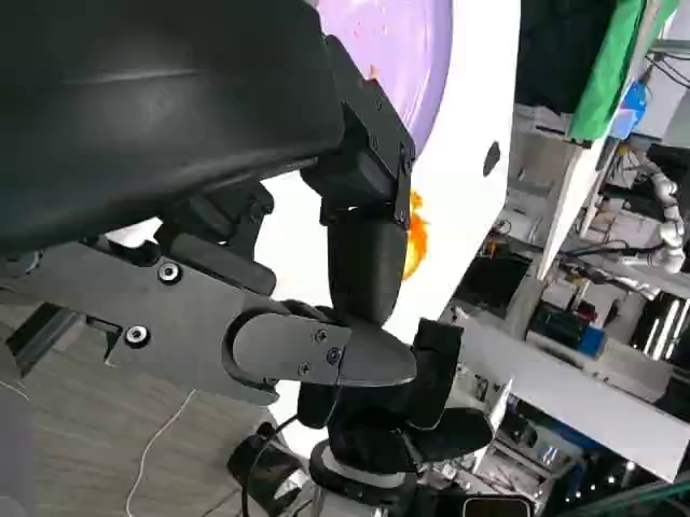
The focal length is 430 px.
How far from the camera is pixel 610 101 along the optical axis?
2.774 ft

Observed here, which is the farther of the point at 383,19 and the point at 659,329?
the point at 659,329

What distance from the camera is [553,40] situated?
0.816 meters

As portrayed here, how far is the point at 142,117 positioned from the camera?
5.6 centimetres

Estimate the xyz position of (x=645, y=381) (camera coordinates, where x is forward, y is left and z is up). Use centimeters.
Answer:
(381.5, -267.5, -111.2)

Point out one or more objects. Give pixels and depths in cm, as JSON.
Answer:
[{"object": "plate", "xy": [415, 54], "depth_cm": 36.0}]

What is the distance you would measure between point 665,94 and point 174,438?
6.626 ft

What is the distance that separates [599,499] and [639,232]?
2229mm

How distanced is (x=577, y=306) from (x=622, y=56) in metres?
3.922

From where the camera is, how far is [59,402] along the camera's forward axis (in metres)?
0.941

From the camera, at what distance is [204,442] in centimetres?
141.8

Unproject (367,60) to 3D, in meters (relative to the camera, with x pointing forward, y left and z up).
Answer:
(0.319, -0.012, 0.151)

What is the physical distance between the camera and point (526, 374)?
242.9cm

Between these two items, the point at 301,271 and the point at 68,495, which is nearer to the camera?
the point at 301,271

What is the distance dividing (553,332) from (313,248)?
4365mm

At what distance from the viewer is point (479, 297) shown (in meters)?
2.324

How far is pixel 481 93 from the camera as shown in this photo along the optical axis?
0.547 m

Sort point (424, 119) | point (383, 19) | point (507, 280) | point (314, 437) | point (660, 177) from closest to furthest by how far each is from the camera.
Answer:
1. point (383, 19)
2. point (424, 119)
3. point (314, 437)
4. point (660, 177)
5. point (507, 280)
